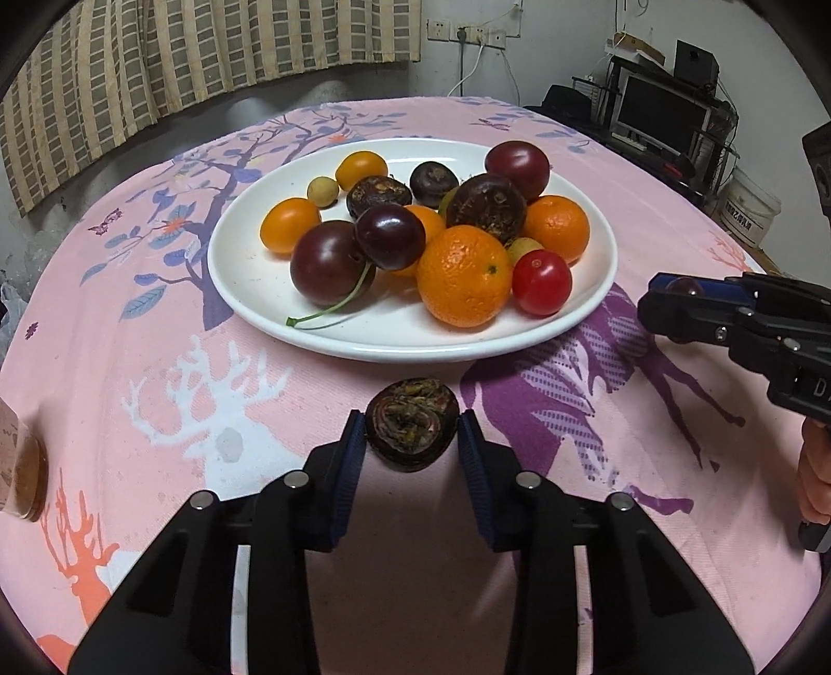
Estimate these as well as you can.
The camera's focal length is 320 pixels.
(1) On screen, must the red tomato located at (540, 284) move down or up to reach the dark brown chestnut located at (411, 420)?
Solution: Down
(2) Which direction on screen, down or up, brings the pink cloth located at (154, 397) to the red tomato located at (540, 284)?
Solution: Up
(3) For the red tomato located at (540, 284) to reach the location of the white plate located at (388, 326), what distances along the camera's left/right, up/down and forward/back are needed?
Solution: 67 mm to the left, 18 mm down and 21 mm forward
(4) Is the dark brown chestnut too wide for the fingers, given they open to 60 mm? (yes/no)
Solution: No
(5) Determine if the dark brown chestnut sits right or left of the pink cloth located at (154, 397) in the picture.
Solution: Right
